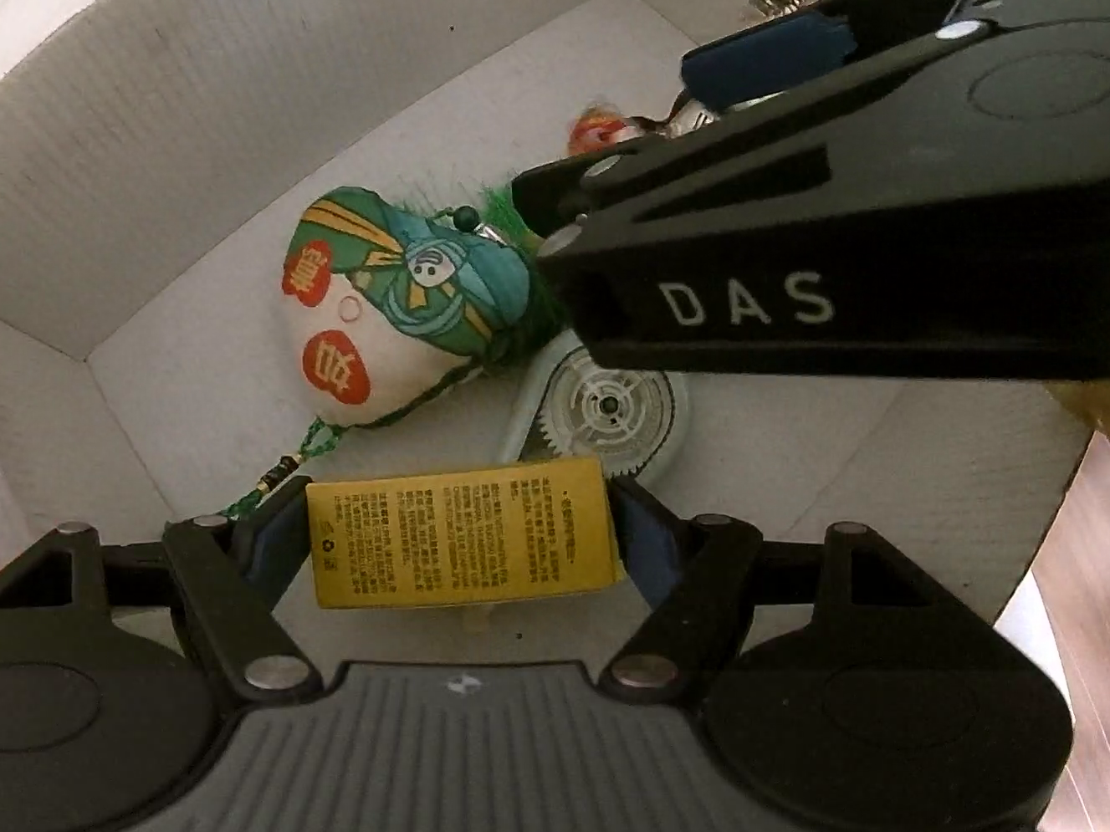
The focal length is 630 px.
- How big is the yellow box along its longest side?
[a] 4.4 cm
[b] 6.4 cm
- b
- How far off is the yellow box from whoever took this picture?
[a] 49.3 cm
[b] 6.5 cm
[c] 25.1 cm
[d] 12.8 cm
- d
